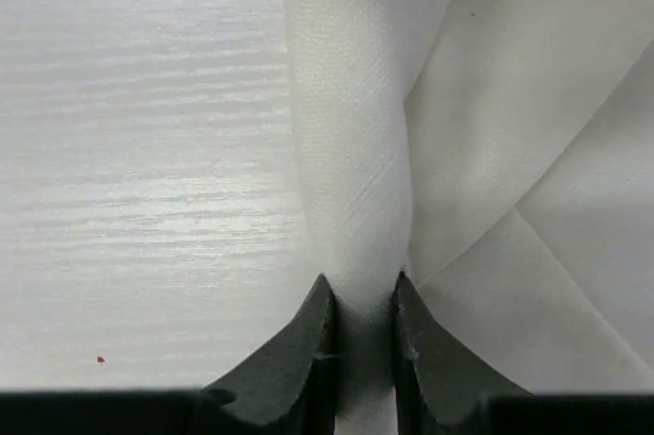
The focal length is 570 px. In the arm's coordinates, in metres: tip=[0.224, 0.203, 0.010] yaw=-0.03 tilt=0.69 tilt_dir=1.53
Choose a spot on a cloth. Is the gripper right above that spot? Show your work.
Cloth: pixel (567, 83)
Where the gripper would land: (365, 295)
Gap right in the picture ≈ 0.051 m
Gap up in the picture ≈ 0.055 m
Picture right, in the arm's axes = (cos(yaw), sin(yaw)) = (cos(-0.03), sin(-0.03)) = (1.000, -0.030)
Picture up, in the arm's axes = (-sin(yaw), cos(yaw)) = (0.030, 1.000)
Move = gap right × picture right + gap up × picture up = 0.051 × (1.000, -0.030) + 0.055 × (0.030, 1.000) = (0.053, 0.053) m
New position = tip + move = (0.224, 0.203) + (0.053, 0.053) = (0.277, 0.256) m
Length of the move = √(0.053² + 0.053²) = 0.075 m
Lined up (within 0.02 m)? 0.075 ≥ 0.02, so no
